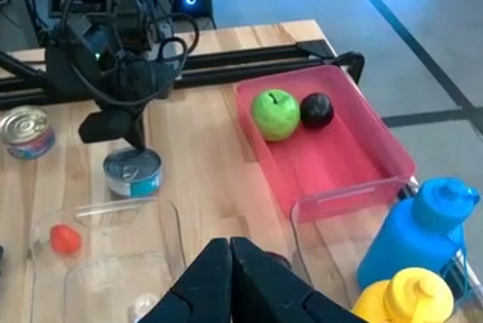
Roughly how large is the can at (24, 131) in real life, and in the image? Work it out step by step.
Actual size ≈ 8.9 cm
Edges: (14, 109), (37, 156)
Apparent size = √((37 − 14)² + (156 − 109)²) = 52 px
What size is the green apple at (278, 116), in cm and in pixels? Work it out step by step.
Actual size ≈ 7.9 cm
Edges: (265, 90), (288, 136)
Apparent size = √((288 − 265)² + (136 − 90)²) = 51 px
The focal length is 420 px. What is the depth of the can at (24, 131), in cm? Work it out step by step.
Distance = focal length × actual size / apparent size = 420 × 8.9 / 52 = 71.9 cm
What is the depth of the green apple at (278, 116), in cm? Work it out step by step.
Distance = focal length × actual size / apparent size = 420 × 7.9 / 51 = 65.1 cm
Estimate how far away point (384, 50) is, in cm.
235.3
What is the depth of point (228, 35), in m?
0.885
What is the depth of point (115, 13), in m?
0.496
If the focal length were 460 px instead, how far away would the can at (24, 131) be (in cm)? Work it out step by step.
Distance = focal length × actual size / apparent size = 460 × 8.9 / 52 = 78.7 cm
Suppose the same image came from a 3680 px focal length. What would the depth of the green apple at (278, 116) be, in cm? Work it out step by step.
Distance = focal length × actual size / apparent size = 3680 × 7.9 / 51 = 570.0 cm
